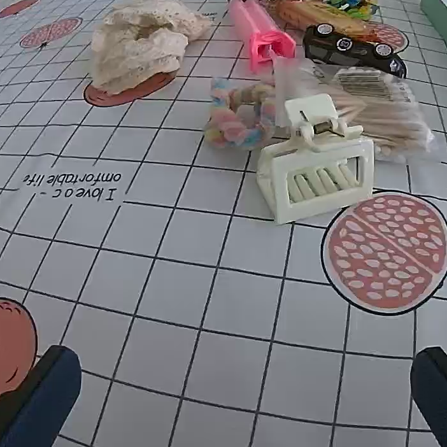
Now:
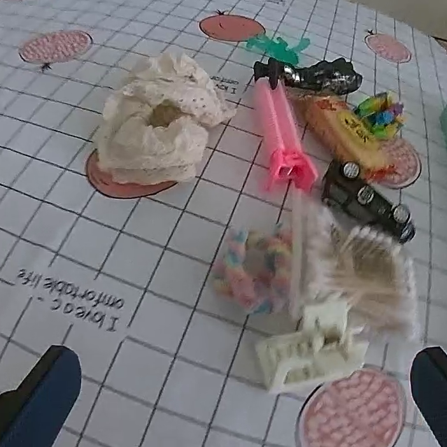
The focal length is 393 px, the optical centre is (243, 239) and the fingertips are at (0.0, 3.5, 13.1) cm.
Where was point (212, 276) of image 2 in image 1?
[206, 135]
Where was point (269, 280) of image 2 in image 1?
[259, 116]
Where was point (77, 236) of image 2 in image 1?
[77, 139]
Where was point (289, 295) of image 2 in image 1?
[275, 114]
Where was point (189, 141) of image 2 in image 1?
[167, 39]
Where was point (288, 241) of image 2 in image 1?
[270, 83]
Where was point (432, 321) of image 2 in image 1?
out of view
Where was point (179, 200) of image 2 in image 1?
[170, 94]
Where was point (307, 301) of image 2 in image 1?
[289, 101]
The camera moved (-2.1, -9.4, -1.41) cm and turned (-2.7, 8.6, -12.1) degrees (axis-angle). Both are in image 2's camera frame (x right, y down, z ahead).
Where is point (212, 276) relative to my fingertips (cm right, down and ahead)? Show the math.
Match in image 1: (206, 135)
Lens distortion: small
Corrected for the turn = (206, 135) rotated by (2.7, -8.6, 12.1) degrees = (170, 100)
Disparity in y = 100 − 276 = -176 px
Pixels from centre = 100 − 239 = -139 px
Depth = (focal length × move down − pixels from centre × move ahead) / disparity = (393 × (-9.4) − (-139) × (-1.41)) / (-176) = (-3694.2 − 195.99) / (-176) = -3890.19 / (-176) = 22.1 cm
Right of the camera = (x − centre x) × depth / focal length = (212 − 243) × 22.1 / 393 = -1.7 cm
Down from the camera = (y − centre y) × depth / focal length = (276 − 239) × 22.1 / 393 = 2.1 cm
From the fingertips = (right, down, depth) − fingertips = (-1.7, 2.1, 22.1) − (0.0, 3.5, 13.1) = (-1.7, -1.4, 9.0) cm
Would closing now pinch that exact spot? no
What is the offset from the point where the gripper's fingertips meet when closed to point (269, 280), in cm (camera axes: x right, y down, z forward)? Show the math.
Match in image 1: (259, 116)
Lens distortion: small
Corrected for the turn = (259, 116) rotated by (2.7, -8.6, 12.1) degrees = (228, 95)
Disparity in y = 95 − 280 = -185 px
Pixels from centre = 95 − 239 = -144 px
Depth = (focal length × move down − pixels from centre × move ahead) / disparity = (393 × (-9.4) − (-144) × (-1.41)) / (-185) = (-3694.2 − 203.04) / (-185) = -3897.24 / (-185) = 21.1 cm
Right of the camera = (x − centre x) × depth / focal length = (269 − 243) × 21.1 / 393 = 1.4 cm
Down from the camera = (y − centre y) × depth / focal length = (280 − 239) × 21.1 / 393 = 2.2 cm
From the fingertips = (right, down, depth) − fingertips = (1.4, 2.2, 21.1) − (0.0, 3.5, 13.1) = (1.4, -1.3, 8.0) cm
Would closing now pinch that exact spot? no
